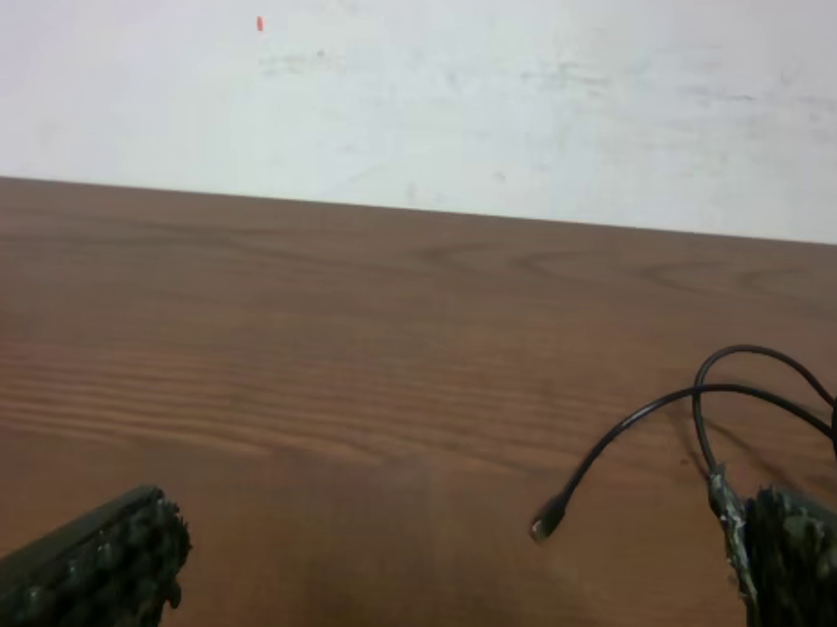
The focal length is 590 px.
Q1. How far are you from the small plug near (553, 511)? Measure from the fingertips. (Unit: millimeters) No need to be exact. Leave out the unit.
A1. 220

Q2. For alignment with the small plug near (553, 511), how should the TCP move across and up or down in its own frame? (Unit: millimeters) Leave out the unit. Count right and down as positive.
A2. (45, 150)

